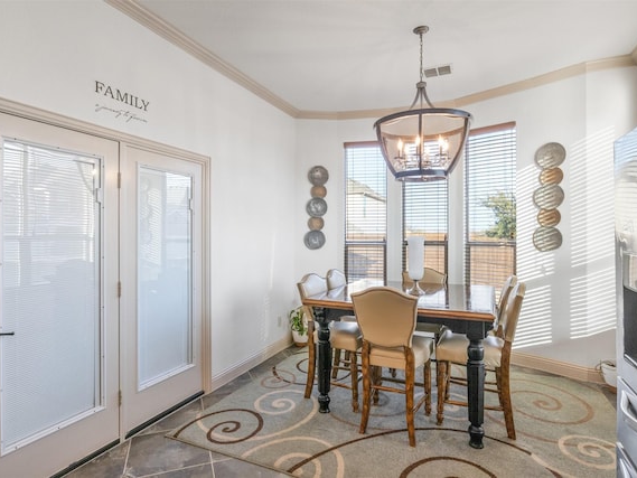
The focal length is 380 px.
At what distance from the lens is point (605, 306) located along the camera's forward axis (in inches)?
142

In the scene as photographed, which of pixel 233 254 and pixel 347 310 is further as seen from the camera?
pixel 233 254

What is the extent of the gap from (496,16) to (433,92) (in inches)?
61.2

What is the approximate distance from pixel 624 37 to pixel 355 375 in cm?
353

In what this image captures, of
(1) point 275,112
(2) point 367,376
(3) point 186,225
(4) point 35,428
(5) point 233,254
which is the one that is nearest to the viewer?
(4) point 35,428

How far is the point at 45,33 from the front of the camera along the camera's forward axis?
2.13 metres

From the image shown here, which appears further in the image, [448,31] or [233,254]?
[233,254]

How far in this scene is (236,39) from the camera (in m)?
3.14

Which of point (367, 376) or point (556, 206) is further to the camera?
point (556, 206)

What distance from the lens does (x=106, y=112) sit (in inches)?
98.6

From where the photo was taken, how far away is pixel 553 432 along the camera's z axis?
9.03 ft

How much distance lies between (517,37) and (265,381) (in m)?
3.77

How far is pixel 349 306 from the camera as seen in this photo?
9.49 feet

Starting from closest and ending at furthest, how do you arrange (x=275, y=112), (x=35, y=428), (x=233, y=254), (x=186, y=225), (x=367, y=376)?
(x=35, y=428), (x=367, y=376), (x=186, y=225), (x=233, y=254), (x=275, y=112)

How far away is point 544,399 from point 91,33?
4416 millimetres

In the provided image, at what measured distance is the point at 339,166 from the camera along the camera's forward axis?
199 inches

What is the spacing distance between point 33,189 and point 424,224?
4.05 meters

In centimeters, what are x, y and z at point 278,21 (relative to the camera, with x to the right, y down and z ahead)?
(-31, -164, 288)

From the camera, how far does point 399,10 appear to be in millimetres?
2758

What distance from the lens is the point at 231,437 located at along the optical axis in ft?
8.77

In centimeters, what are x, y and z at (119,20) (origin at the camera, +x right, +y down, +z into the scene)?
(-137, -150, 258)

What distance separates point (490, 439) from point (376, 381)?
3.29 feet

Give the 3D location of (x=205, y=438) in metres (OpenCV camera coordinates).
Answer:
(-0.80, 1.40, 2.66)
